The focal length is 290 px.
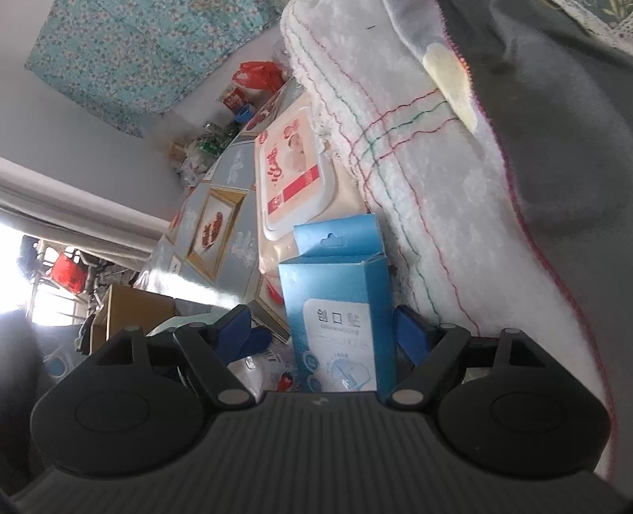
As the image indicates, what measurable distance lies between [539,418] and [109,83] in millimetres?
2118

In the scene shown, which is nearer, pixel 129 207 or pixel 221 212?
pixel 221 212

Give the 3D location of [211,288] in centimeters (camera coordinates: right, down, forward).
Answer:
(-14.7, 5.2, 37.8)

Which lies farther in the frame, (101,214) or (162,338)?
(101,214)

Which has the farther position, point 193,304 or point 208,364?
point 193,304

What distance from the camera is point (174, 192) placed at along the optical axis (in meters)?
1.736

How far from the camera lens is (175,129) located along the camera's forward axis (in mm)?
1718

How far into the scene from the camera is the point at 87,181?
1.261 m

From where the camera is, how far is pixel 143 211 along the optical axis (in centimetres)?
149.6

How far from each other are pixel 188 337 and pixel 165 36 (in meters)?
1.804

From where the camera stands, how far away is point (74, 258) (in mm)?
1902

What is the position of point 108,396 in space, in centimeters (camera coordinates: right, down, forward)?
(-4.9, 3.4, 4.9)

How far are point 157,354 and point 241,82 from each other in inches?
66.25

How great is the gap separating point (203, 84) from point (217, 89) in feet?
0.302

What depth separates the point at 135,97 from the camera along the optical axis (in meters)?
1.413

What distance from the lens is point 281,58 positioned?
1397mm

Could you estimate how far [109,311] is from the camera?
0.373 metres

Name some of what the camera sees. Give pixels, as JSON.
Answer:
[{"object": "window", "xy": [20, 280]}]
